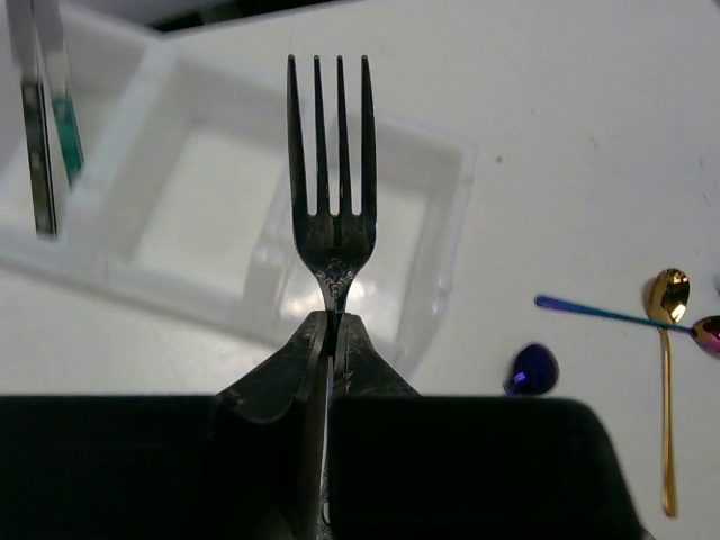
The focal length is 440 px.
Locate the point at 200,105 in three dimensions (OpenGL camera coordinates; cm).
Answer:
(-12.2, 13.7, -35.6)

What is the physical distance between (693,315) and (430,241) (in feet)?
0.891

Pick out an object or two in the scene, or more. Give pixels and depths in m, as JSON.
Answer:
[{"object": "long silver knife", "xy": [37, 135], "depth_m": 0.315}, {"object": "dark silver metal fork", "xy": [334, 237], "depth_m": 0.139}]

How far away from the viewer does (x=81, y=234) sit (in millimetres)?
287

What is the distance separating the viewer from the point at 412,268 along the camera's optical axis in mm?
381

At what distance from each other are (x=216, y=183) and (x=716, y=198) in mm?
501

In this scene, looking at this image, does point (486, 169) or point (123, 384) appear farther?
point (486, 169)

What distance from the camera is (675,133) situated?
18.62 inches

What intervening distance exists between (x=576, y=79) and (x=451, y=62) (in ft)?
0.465

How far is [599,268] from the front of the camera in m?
0.410

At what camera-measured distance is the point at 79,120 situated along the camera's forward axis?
362 millimetres

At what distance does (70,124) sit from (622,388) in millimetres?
494

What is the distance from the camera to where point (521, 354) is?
14.35 inches

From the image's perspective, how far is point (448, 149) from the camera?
0.332m

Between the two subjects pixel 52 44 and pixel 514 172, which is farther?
pixel 514 172

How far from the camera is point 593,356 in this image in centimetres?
38.3

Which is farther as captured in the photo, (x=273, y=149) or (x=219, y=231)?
(x=273, y=149)

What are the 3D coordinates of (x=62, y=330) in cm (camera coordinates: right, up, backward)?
(-21.5, -4.1, -32.5)
